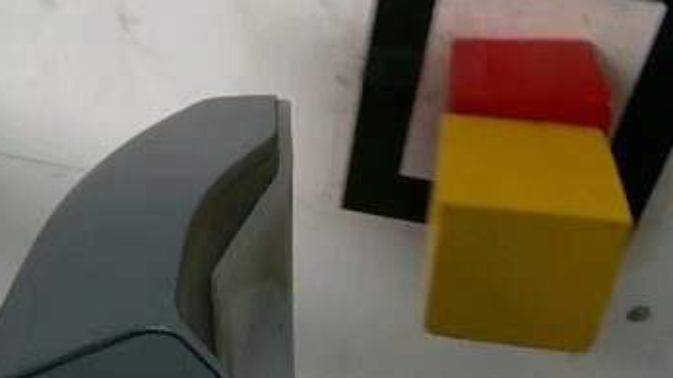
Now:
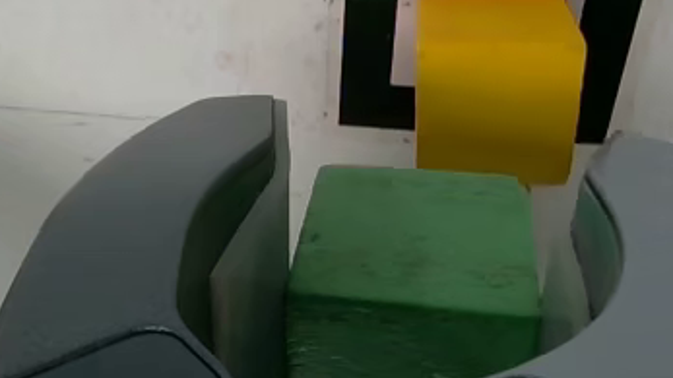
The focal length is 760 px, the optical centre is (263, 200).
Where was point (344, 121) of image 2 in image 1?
[346, 205]
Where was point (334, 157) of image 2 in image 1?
[331, 238]
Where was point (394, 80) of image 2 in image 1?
[405, 170]
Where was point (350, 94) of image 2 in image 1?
[356, 181]
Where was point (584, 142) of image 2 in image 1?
hidden
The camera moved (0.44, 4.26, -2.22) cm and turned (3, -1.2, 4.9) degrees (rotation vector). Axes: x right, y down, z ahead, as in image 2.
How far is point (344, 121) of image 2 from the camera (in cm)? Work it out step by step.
Same point in image 1: (346, 205)
Lens distortion: small
Corrected for the turn = (346, 205) rotated by (-3, 1.2, -4.9) degrees = (364, 237)
Parallax in y = 237 - 121 = 116 px
Pixels from centre = 237 - 200 = 37 px
Depth = (focal length * move down - pixels from centre * move ahead) / parallax = (760 * 4.26 - 37 * (-2.22)) / 116 = (3237.6 - (-82.14)) / 116 = 3319.74 / 116 = 28.6 cm
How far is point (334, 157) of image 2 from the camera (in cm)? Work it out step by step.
Same point in image 1: (331, 238)
Lens distortion: small
Corrected for the turn = (331, 238) rotated by (-3, 1.2, -4.9) degrees = (352, 271)
Parallax in y = 271 - 157 = 114 px
Pixels from centre = 271 - 200 = 71 px
Depth = (focal length * move down - pixels from centre * move ahead) / parallax = (760 * 4.26 - 71 * (-2.22)) / 114 = (3237.6 - (-157.62)) / 114 = 3395.22 / 114 = 29.8 cm
